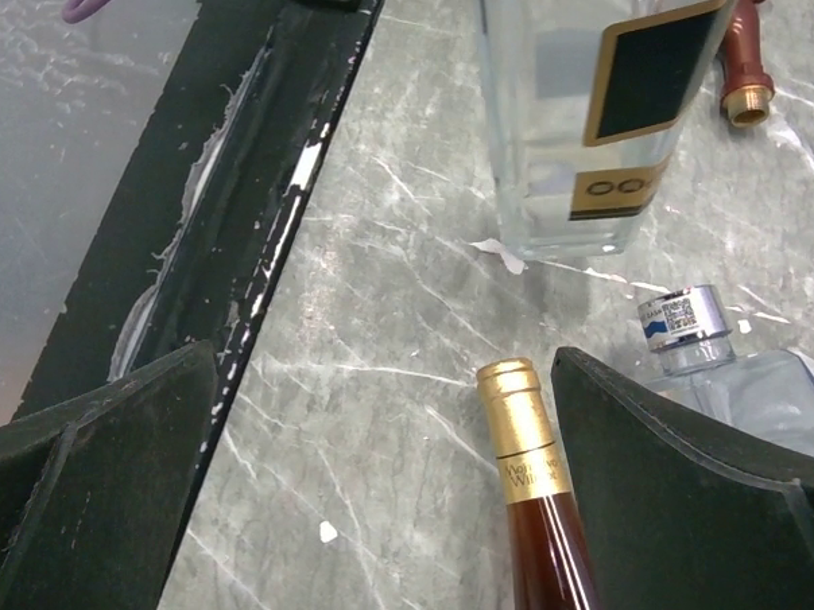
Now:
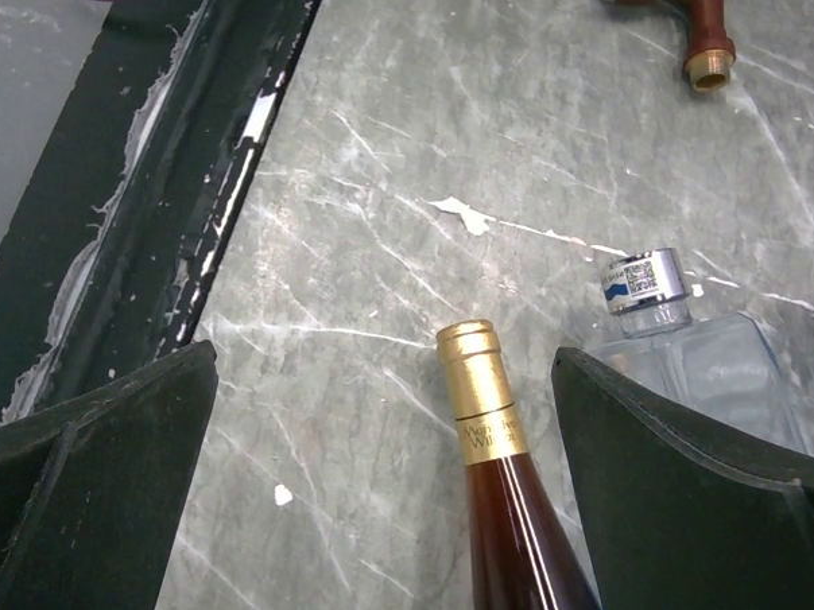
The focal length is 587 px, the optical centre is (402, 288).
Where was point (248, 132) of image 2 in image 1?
[295, 180]
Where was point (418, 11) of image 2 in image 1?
[455, 61]
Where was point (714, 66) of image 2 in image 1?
[752, 102]
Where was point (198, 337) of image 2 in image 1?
[248, 376]
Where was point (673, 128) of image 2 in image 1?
[712, 164]
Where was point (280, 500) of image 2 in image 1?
[326, 537]
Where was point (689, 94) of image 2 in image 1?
[728, 130]
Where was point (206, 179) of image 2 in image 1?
[256, 226]
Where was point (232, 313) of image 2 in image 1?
[280, 352]
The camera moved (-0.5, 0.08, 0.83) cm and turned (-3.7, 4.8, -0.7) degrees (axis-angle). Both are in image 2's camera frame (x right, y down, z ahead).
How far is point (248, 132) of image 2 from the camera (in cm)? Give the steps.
Same point in image 1: (295, 180)
Lens distortion: small
Without the rotation = (295, 180) rotated by (3.7, -4.8, 0.7) degrees = (243, 136)
Shift in x = 243 - 248 = -5 px, too small to triangulate
Depth by eye: about 34.1 cm
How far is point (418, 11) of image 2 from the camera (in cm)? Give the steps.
Same point in image 1: (455, 61)
Lens distortion: small
Without the rotation = (455, 61) rotated by (3.7, -4.8, 0.7) degrees = (410, 18)
Shift in x = 410 - 418 = -8 px, too small to triangulate
Depth by eye: about 36.0 cm
